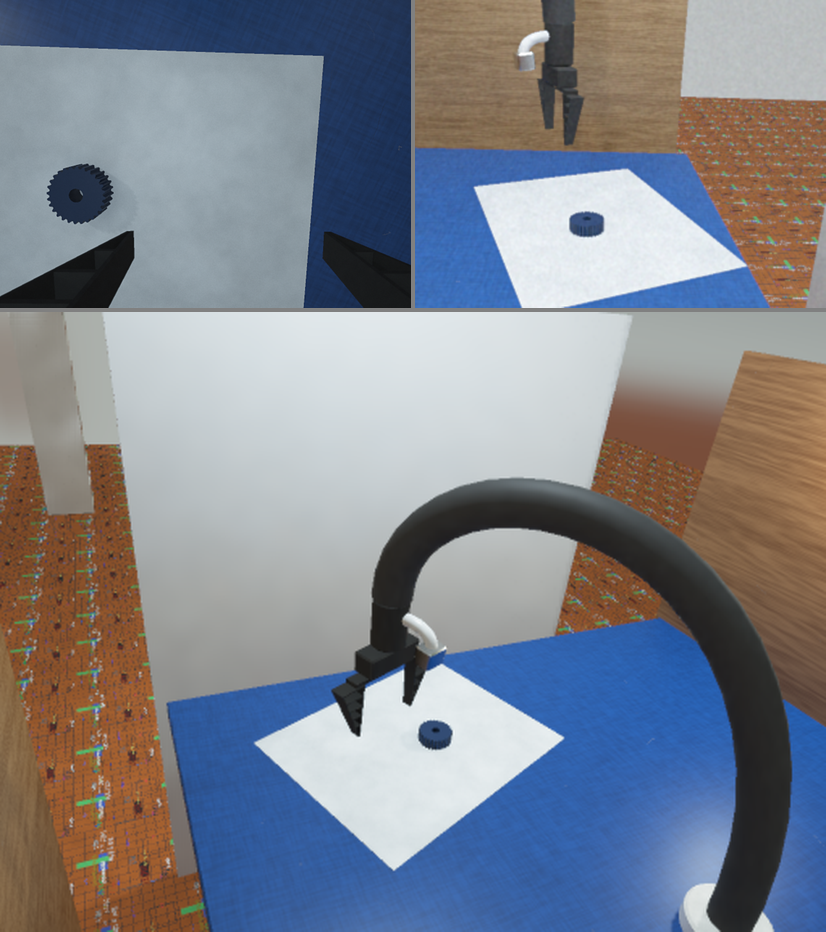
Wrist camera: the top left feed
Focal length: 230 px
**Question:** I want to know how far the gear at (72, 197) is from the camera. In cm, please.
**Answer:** about 19.1cm

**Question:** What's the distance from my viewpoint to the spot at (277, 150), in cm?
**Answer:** about 19.8cm

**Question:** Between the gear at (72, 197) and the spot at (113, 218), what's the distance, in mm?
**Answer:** about 39mm

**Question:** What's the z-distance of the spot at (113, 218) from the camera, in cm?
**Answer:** about 20.6cm

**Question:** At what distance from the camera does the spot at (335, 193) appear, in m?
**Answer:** about 0.202m

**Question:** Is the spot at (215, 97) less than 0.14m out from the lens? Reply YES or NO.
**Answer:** NO

